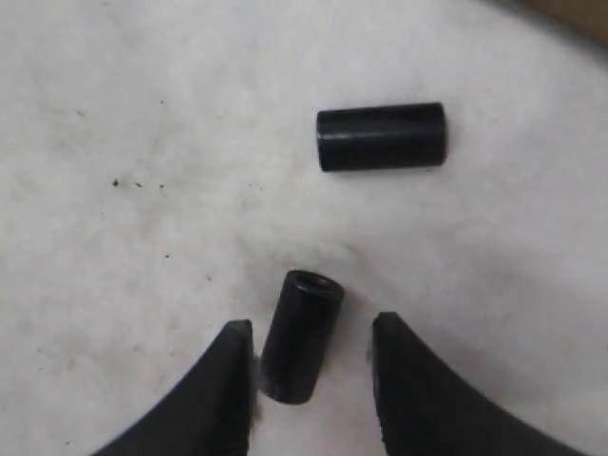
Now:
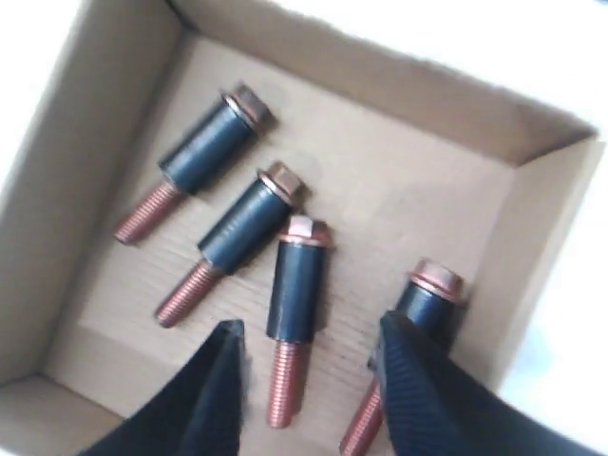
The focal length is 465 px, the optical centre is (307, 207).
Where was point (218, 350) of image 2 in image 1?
on the gripper
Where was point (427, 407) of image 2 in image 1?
on the gripper
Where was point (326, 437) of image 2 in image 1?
out of view
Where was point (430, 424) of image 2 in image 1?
on the gripper
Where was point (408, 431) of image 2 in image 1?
on the gripper
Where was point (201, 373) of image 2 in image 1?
on the gripper
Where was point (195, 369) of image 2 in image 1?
on the gripper
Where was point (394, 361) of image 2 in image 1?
on the gripper
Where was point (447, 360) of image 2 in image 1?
on the gripper
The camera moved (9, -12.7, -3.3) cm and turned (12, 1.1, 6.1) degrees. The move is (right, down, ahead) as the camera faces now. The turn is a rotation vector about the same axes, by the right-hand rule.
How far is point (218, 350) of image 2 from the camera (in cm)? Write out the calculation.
In image 1: it moves with the camera, so can't triangulate
Depth ≈ 9.8 cm
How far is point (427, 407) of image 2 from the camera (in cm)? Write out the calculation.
In image 1: it moves with the camera, so can't triangulate
Depth ≈ 7.9 cm
